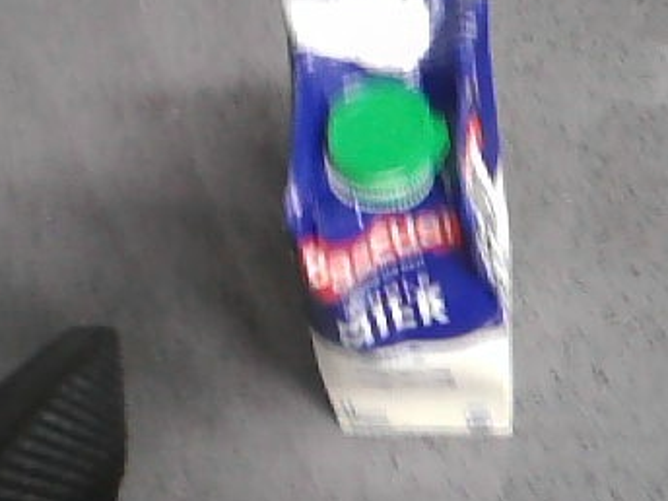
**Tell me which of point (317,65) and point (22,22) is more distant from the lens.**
point (22,22)

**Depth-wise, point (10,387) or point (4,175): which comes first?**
point (10,387)

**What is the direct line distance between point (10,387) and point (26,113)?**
47.3cm

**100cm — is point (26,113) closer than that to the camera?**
yes

